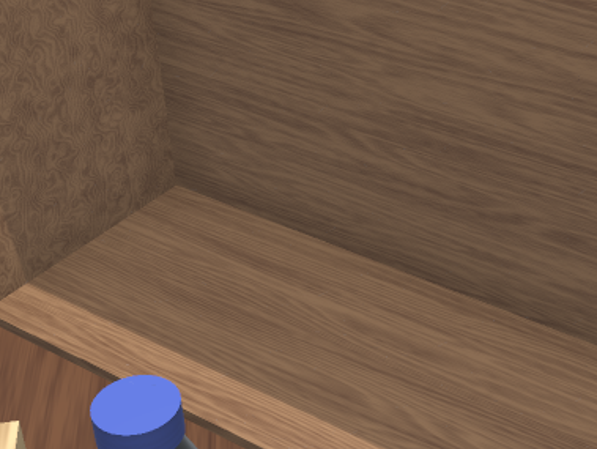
What's the length of the vector from point [407, 54] to point [506, 270]?
(A) 12.9 cm
(B) 9.1 cm
A
what is distance between point [74, 166] and point [306, 205]
(A) 4.5 cm
(B) 23.6 cm
(C) 7.8 cm
(D) 13.6 cm
D
From the camera, how far is point [407, 54]?
(A) 116.1 cm
(B) 68.1 cm
B
From where this photo was taken, how far away is point [306, 205]?
(A) 79.0 cm
(B) 42.7 cm
A
